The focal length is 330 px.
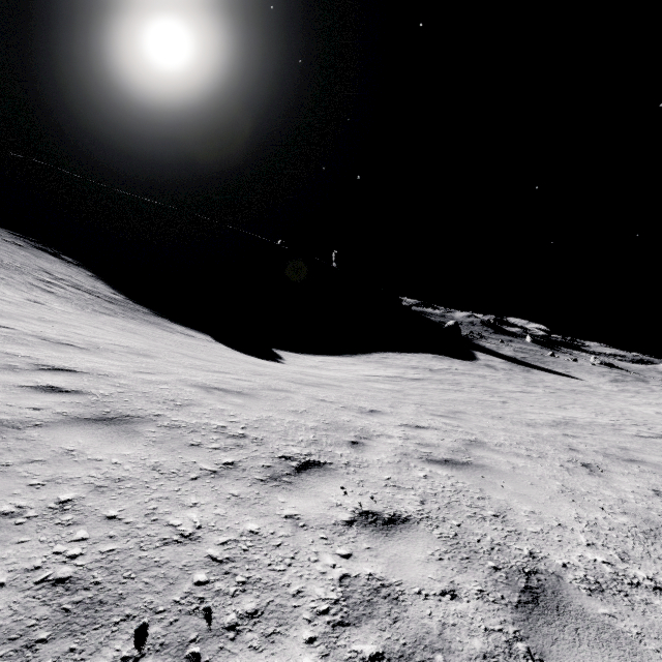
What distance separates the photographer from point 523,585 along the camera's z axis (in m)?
2.36

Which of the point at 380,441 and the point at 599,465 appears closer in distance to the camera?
the point at 380,441

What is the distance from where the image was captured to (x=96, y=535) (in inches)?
76.1

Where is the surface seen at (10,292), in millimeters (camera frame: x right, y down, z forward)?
(-14417, -1747, 14906)

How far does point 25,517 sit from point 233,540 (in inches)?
47.3

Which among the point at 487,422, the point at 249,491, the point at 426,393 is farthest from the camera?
the point at 426,393

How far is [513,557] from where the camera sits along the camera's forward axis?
270cm

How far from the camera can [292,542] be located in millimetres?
2285

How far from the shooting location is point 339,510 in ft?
9.29

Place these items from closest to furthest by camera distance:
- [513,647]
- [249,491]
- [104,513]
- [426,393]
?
[513,647] < [104,513] < [249,491] < [426,393]

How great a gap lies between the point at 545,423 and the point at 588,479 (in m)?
6.26

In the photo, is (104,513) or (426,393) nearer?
(104,513)

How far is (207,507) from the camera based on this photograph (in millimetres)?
2445

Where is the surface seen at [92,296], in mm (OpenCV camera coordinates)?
(-17321, -2517, 24047)

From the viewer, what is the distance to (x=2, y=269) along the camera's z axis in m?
19.9

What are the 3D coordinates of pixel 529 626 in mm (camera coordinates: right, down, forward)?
(1196, 1784, 1999)

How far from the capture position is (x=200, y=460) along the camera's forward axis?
314 centimetres

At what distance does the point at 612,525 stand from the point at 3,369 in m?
7.73

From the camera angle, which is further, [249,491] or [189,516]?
[249,491]

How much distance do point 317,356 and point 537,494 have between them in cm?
2791

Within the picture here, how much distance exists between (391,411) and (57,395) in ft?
20.9

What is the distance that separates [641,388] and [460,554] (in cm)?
5867

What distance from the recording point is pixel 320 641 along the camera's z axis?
63.3 inches
